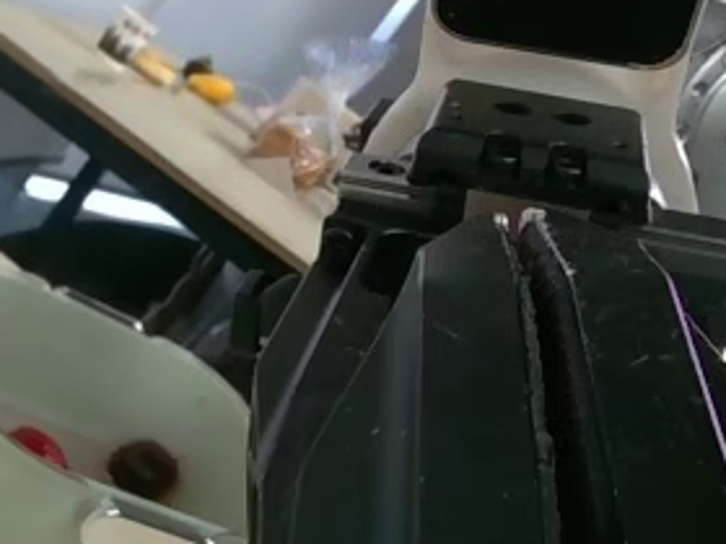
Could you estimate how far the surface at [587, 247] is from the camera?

8.0 centimeters

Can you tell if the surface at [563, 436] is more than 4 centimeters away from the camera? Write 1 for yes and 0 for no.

1

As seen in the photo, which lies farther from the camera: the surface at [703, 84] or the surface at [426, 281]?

the surface at [703, 84]

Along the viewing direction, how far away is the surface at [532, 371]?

6.8 centimeters

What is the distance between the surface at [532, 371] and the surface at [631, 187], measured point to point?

8.8 centimeters

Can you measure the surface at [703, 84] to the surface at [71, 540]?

26.0 centimeters

